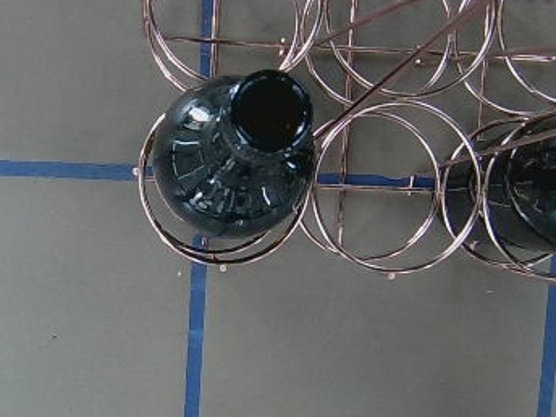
Tell me the width of the bottle at (x=233, y=144) in the real world. In m, please. 0.070
What depth does the camera see the bottle at (x=233, y=144) at? In m, please. 0.235
